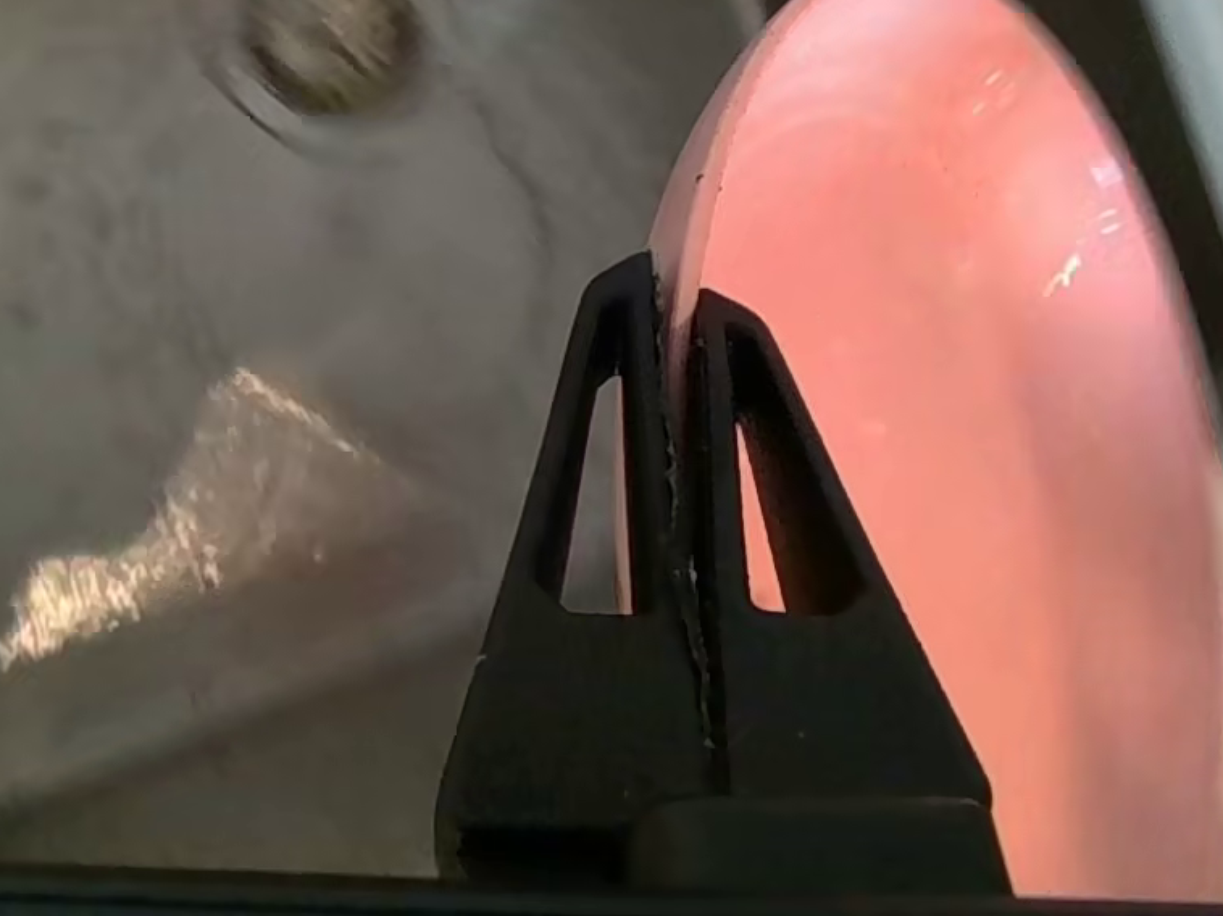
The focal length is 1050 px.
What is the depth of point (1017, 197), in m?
0.216
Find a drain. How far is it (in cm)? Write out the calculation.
Pixel: (334, 34)
Edge pixels: (244, 36), (418, 20)
Size in the image = sqrt((418 - 244)^2 + (36 - 20)^2) = 175 px
Physical size ≈ 8.3 cm
Distance = focal length * physical size / size in the image = 1050 * 8.3 / 175 = 49.8 cm
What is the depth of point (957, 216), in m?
0.212
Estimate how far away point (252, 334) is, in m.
0.447
